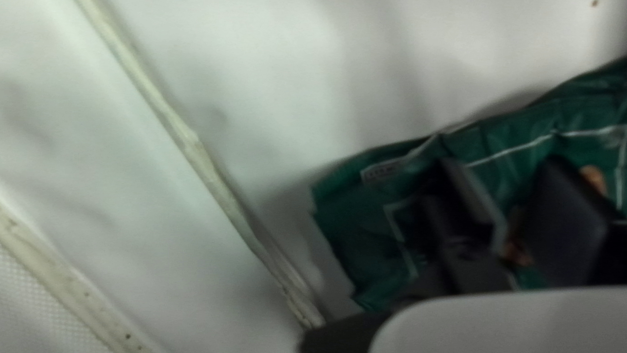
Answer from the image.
measured depth of the green packet at pixel (369, 224): 0.158 m
more distant of point (350, 347) / point (138, 205): point (138, 205)
depth reading for point (22, 336): 0.204 m
measured distance point (22, 336) to the green packet at pixel (369, 224): 0.161 m
depth at point (395, 201): 0.152 m
point (355, 325) observed depth: 0.105 m
